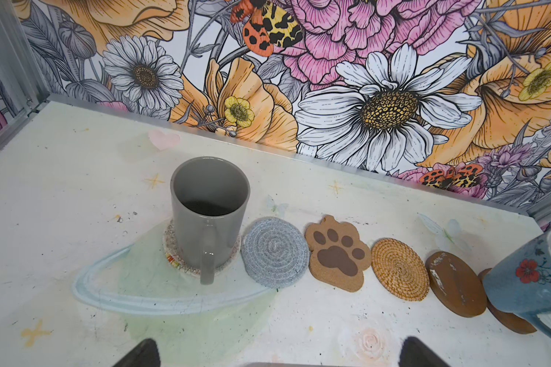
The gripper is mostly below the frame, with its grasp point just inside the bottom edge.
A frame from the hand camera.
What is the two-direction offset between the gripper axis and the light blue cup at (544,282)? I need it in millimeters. 297 mm right / 102 mm down
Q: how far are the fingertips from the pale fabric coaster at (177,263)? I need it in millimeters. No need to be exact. roughly 264 mm
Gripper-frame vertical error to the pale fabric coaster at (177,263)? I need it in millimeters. 111 mm down
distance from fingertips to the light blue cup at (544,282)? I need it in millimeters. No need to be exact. roughly 348 mm
